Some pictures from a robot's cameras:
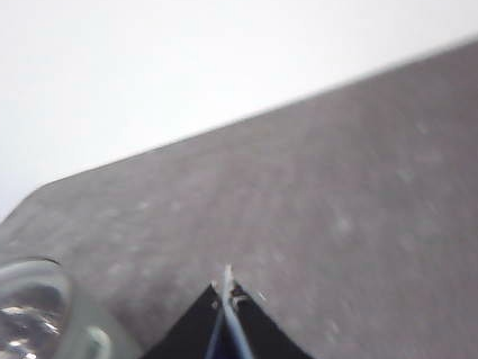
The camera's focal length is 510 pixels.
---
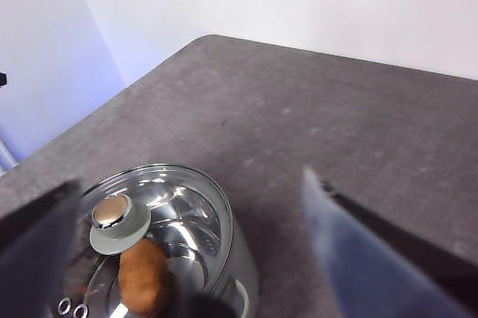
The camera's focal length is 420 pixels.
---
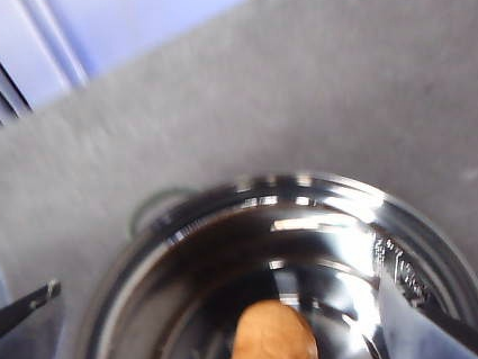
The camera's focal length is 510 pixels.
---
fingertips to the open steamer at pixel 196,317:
26cm
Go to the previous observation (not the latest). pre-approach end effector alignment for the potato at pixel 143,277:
6cm left, 27cm down
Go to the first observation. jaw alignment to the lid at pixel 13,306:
19cm left, 19cm down
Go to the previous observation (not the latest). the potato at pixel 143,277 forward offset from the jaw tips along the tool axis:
25cm
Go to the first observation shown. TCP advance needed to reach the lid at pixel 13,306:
29cm
